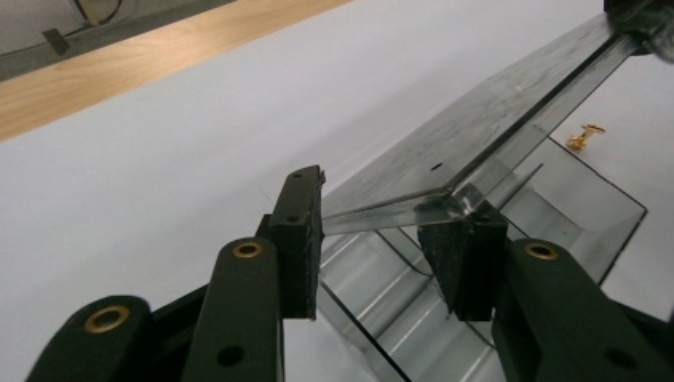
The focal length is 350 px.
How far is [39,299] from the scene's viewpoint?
0.19m

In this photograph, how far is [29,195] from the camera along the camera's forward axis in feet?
0.72

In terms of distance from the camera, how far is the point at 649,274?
0.780 feet

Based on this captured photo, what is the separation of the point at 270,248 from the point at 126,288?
166 millimetres

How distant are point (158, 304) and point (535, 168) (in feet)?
0.86

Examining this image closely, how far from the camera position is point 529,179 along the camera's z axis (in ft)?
0.85

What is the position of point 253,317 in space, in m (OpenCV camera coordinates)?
(-0.014, 0.021, 0.057)

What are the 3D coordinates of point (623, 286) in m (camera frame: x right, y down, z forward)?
(0.192, 0.064, 0.231)

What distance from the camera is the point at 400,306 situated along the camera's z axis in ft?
0.67

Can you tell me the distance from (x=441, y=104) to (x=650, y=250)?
0.19 meters

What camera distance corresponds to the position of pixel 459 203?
0.237 ft

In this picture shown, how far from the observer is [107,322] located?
0.06 metres

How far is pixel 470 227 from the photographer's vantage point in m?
0.07

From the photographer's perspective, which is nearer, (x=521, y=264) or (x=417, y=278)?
(x=521, y=264)

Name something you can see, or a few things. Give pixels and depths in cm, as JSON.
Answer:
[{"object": "open box", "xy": [574, 197], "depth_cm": 23.9}]

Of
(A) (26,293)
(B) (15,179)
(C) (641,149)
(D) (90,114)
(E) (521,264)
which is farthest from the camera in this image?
(C) (641,149)

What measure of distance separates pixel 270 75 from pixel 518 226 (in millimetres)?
228

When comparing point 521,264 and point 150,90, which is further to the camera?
point 150,90
